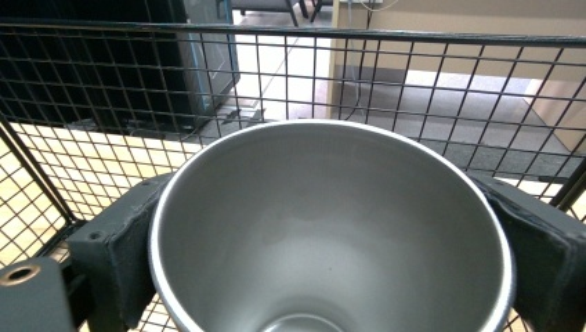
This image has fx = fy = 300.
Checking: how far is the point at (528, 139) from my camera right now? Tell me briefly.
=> Depth: 160 cm.
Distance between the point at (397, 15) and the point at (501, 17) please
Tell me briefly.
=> About 39 cm, straight-line.
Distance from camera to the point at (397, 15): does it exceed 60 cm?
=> Yes
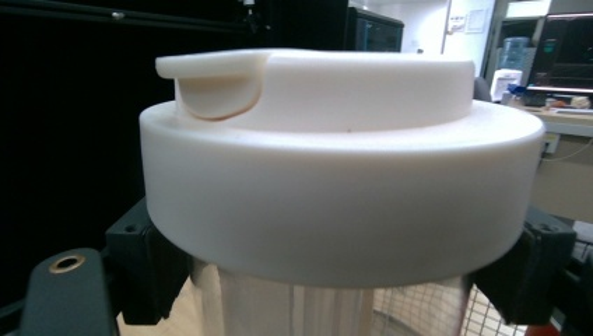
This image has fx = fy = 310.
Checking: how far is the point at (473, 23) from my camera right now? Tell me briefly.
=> Depth: 375 cm.
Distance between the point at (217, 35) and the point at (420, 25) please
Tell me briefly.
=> About 360 cm, straight-line.
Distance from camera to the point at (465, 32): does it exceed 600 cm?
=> No
